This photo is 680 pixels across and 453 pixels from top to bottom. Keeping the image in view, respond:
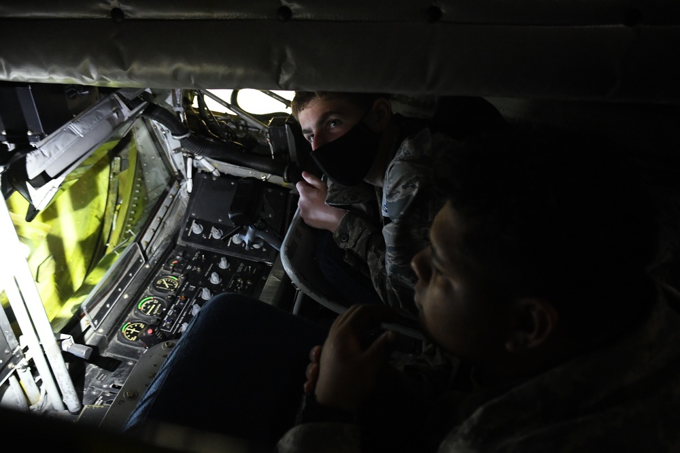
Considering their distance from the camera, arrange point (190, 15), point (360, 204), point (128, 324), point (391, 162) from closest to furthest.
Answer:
point (190, 15) < point (391, 162) < point (360, 204) < point (128, 324)

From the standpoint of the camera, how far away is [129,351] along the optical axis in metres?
2.75

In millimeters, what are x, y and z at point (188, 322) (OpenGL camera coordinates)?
(-869, -550, -2811)

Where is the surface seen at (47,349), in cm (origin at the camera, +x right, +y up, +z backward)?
(-139, -58, -234)

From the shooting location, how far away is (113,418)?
187 centimetres

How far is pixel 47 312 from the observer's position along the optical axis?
104 inches

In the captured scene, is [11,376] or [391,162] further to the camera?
[11,376]

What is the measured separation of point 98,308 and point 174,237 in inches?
26.4

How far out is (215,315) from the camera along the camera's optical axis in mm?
1464

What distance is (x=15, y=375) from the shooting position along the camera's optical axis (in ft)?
7.63

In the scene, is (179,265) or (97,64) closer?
(97,64)

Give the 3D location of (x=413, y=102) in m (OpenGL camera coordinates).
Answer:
(0.35, 0.59, -2.34)

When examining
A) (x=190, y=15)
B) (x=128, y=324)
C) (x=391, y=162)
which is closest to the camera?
(x=190, y=15)

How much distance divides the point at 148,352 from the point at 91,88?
1.24 meters

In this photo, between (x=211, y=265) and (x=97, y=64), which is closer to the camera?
(x=97, y=64)

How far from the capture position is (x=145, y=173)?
3.25m

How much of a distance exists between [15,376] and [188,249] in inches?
46.6

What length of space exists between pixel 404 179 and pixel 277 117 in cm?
166

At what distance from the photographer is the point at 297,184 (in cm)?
248

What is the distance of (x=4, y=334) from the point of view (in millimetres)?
2213

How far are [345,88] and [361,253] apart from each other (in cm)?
97

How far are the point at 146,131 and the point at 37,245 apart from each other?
1.01 metres

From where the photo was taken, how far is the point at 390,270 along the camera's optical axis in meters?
1.88
